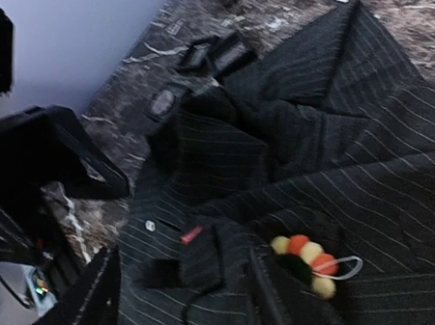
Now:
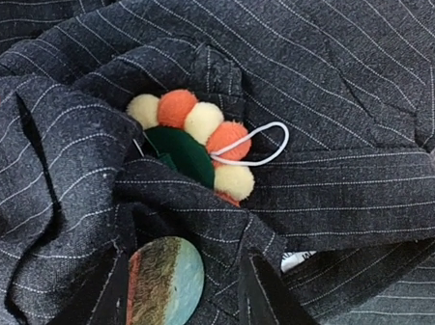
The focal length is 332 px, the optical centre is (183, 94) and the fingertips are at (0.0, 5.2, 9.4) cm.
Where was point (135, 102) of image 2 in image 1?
[275, 239]
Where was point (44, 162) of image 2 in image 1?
[221, 258]
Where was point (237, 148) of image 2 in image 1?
[328, 268]
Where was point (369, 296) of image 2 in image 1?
out of view
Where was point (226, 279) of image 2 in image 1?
out of view
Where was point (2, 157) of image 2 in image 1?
[197, 256]
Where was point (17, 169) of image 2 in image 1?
[204, 262]
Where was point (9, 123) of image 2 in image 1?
[205, 239]
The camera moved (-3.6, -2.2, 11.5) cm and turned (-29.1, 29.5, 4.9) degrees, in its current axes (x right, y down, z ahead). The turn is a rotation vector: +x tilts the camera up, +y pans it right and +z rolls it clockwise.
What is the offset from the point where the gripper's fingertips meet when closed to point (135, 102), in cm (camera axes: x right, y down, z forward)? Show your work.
Same point in image 1: (275, 239)
Lens distortion: too large to triangulate
Estimated depth ≈ 14.2 cm
Right of the camera = (x - centre x) * depth / focal length = (135 - 183) * 14.2 / 332 = -2.1 cm
Down from the camera = (y - centre y) * depth / focal length = (102 - 94) * 14.2 / 332 = 0.3 cm
Offset = (right, down, depth) - fingertips = (-2.1, 0.3, 14.2) - (0.0, 5.2, 9.4) = (-2.1, -4.9, 4.8) cm
Between the fingers? no
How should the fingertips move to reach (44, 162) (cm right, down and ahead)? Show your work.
Same point in image 1: (221, 258)
Lens distortion: too large to triangulate
Estimated depth ≈ 10.5 cm
Right of the camera ≈ -4.7 cm
Down from the camera ≈ 2.3 cm
Offset = (right, down, depth) - fingertips = (-4.7, 2.3, 10.5) - (0.0, 5.2, 9.4) = (-4.7, -2.9, 1.1) cm
Between the fingers? no
